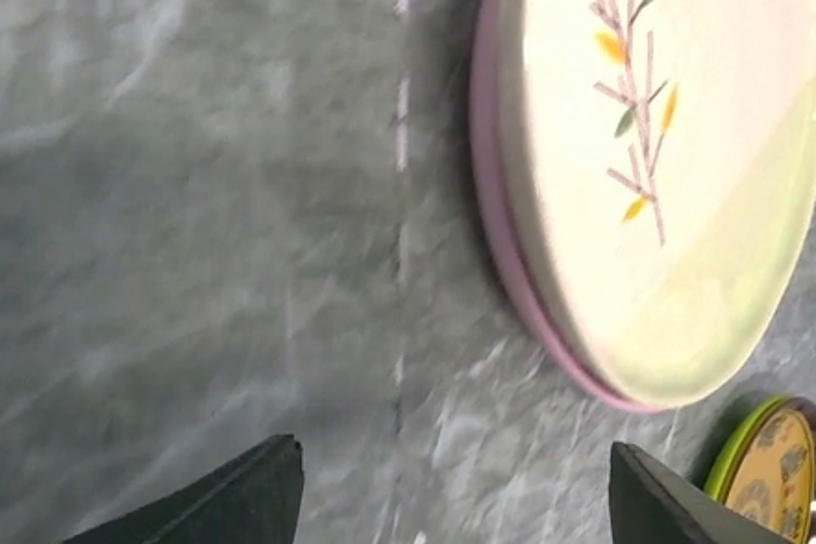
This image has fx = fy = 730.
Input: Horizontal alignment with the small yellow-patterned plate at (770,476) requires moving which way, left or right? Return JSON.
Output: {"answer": "right"}
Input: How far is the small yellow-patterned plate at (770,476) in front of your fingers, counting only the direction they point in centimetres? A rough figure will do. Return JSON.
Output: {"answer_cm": 13}
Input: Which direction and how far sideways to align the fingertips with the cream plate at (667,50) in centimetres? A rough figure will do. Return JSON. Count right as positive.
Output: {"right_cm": 6}
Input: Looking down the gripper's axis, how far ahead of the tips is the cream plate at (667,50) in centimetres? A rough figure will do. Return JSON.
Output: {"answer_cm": 12}
